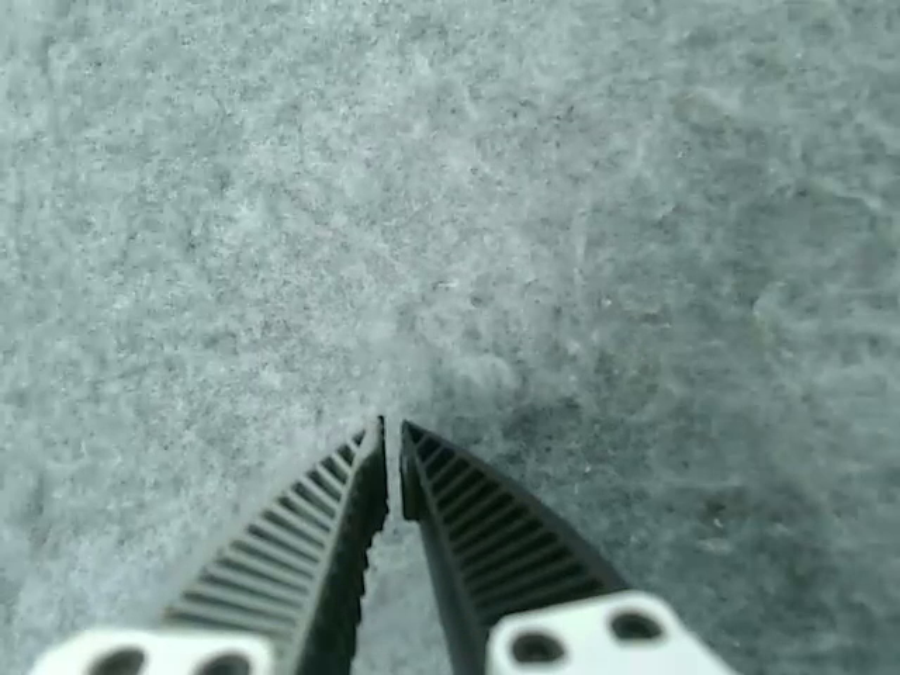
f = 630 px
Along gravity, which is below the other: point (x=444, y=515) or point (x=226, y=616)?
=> point (x=444, y=515)
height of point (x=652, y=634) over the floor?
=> 6.8 centimeters
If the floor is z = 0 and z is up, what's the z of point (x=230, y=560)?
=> 6.0 centimeters
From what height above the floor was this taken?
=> 15.2 centimeters
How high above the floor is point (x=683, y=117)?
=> 0.0 centimeters
